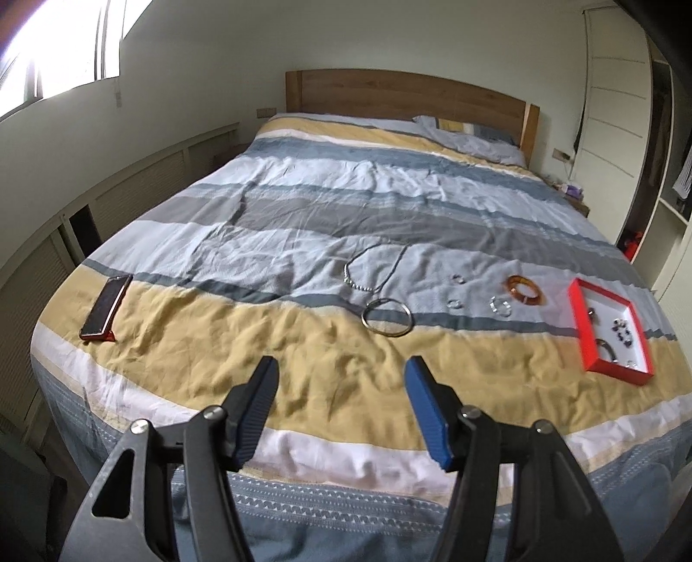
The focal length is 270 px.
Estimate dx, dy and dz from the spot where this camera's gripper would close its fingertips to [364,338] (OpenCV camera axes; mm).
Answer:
(28, 24, 194)

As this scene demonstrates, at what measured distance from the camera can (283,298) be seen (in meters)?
0.372

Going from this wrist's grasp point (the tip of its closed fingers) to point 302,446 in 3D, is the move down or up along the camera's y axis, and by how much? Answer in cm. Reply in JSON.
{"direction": "down", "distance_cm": 11.8}

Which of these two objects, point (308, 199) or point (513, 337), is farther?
point (308, 199)

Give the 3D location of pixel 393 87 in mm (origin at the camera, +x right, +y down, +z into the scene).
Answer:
(345, -1376, 1389)

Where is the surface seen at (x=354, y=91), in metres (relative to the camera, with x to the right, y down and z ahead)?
(0.080, -1.372, 1.454)

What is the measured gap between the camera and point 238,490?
171mm

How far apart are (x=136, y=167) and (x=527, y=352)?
163.9 centimetres

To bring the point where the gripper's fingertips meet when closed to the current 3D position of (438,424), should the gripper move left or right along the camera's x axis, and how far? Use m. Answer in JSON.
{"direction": "right", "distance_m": 0.032}

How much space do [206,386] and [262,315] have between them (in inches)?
4.83

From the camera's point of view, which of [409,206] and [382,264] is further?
[409,206]

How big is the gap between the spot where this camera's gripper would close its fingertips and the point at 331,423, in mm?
153

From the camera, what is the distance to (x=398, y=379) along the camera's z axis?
0.279 meters

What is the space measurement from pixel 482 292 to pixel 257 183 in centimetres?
67.2

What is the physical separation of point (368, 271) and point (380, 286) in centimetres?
4.0

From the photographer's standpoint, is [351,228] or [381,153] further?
[381,153]

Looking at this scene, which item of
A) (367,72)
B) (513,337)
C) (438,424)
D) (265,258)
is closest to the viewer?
(438,424)

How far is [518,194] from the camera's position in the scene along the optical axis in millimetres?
850

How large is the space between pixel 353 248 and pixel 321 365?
0.812 ft

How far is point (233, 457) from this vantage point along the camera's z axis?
0.199 feet

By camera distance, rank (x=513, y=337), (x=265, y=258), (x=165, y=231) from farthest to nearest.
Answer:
(x=165, y=231) → (x=265, y=258) → (x=513, y=337)

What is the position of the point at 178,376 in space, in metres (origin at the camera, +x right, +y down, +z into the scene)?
(-0.203, 0.106, 0.272)

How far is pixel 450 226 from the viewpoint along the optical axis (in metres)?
0.563

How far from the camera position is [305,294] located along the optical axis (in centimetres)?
37.8

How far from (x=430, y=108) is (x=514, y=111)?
65.2 cm

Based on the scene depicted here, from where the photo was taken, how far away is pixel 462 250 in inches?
19.16

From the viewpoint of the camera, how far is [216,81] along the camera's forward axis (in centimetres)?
126.2
